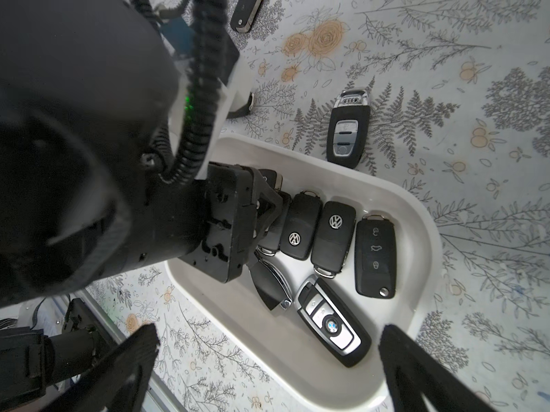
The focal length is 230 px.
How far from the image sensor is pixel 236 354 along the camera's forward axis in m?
0.272

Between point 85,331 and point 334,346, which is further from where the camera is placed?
point 85,331

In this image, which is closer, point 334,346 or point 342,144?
point 334,346

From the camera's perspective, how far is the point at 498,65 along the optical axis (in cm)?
20.4

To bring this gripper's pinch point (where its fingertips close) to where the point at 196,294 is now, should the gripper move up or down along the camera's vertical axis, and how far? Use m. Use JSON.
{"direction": "down", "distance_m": 0.035}

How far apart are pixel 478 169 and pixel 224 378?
32.8cm

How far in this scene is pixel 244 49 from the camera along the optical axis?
339 mm

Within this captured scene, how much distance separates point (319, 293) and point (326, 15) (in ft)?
0.994

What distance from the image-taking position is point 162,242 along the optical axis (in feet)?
0.400

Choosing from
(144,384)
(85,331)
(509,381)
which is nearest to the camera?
(144,384)

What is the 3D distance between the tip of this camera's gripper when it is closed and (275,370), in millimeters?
115

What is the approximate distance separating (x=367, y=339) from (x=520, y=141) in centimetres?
19.4

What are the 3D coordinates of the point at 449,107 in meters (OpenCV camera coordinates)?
(0.158, -0.083, 0.215)

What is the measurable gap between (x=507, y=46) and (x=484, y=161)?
0.095 metres

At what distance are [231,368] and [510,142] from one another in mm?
341

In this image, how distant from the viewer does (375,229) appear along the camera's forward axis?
210 mm

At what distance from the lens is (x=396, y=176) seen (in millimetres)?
225

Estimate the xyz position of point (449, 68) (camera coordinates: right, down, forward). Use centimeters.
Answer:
(16.1, -11.9, 22.0)

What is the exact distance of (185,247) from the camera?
5.49 inches

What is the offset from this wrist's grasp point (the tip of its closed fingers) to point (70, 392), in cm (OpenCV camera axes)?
(-5.2, -0.4, -3.5)

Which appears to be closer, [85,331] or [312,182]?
[312,182]

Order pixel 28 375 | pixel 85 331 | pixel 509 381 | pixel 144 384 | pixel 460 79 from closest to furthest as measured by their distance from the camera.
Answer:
pixel 144 384 < pixel 509 381 < pixel 460 79 < pixel 28 375 < pixel 85 331

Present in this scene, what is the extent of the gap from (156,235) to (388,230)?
0.183 m

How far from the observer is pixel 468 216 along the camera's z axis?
19.7 centimetres

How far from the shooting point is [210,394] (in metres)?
0.279

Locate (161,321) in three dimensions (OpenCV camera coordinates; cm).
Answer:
(-16.6, 15.7, 33.1)

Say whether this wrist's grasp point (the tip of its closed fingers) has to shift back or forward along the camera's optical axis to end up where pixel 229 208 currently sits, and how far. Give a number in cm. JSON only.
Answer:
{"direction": "forward", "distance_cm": 4.0}
